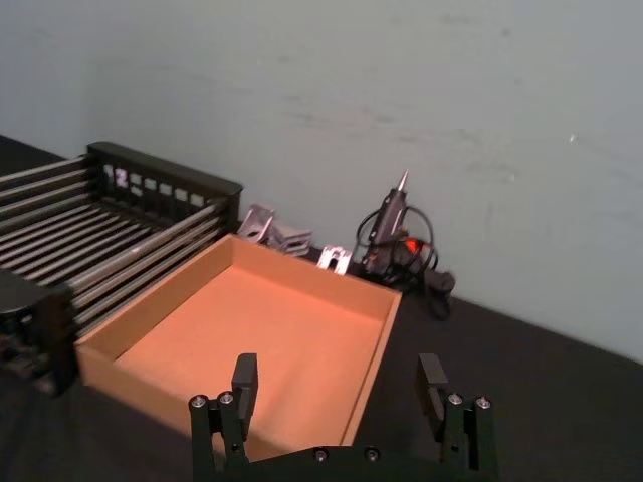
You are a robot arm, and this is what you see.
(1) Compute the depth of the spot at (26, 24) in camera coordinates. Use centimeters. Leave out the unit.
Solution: 59.2
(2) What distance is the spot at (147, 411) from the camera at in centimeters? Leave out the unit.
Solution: 28.1
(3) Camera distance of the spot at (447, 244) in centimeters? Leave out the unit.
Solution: 46.8
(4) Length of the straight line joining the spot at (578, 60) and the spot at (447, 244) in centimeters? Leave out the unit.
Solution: 21.8
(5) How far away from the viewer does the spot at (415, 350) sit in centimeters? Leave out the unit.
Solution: 38.8
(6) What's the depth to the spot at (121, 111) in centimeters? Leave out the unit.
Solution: 58.6
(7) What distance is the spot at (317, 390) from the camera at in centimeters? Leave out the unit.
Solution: 32.6
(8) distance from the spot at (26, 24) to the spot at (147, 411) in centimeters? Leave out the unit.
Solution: 63.7
